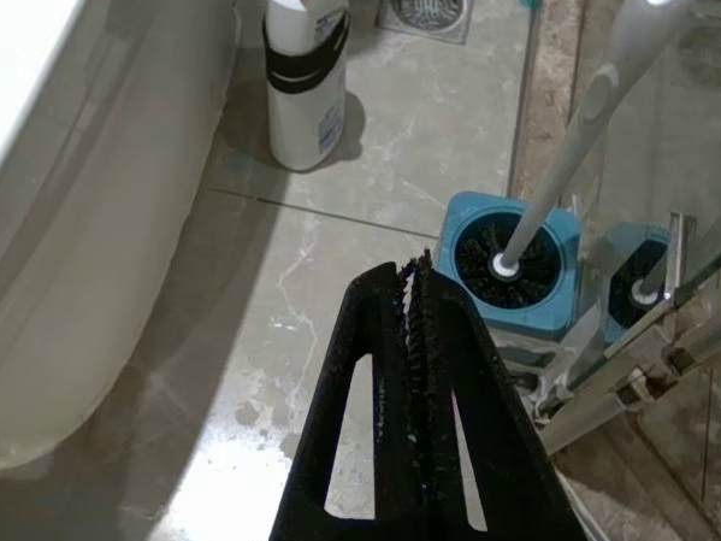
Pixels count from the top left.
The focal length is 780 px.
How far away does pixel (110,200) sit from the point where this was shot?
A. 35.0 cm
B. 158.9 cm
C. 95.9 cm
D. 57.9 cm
D
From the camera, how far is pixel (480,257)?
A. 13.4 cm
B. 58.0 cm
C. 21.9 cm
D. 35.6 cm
B
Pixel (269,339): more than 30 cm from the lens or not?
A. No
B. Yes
B
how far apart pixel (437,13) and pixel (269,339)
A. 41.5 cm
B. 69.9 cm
A
